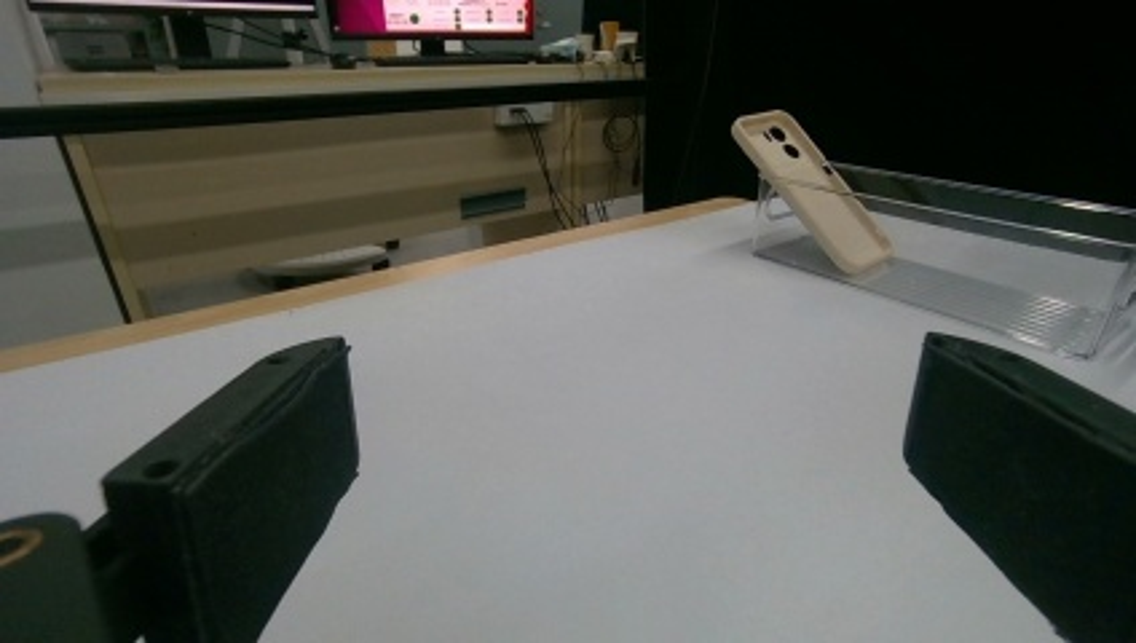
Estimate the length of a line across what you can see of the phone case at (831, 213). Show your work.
Real size ≈ 17.2 cm
Edges: (753, 117), (875, 266)
Size in the image = sqrt((875 - 753)^2 + (266 - 117)^2) = 193 px
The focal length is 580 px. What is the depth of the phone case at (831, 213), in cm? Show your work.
Distance = focal length * real size / size in the image = 580 * 17.2 / 193 = 51.7 cm
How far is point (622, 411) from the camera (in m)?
0.30
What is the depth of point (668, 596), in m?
0.20
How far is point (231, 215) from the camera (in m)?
1.31
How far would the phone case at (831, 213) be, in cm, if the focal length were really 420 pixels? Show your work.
Distance = focal length * real size / size in the image = 420 * 17.2 / 193 = 37.4 cm
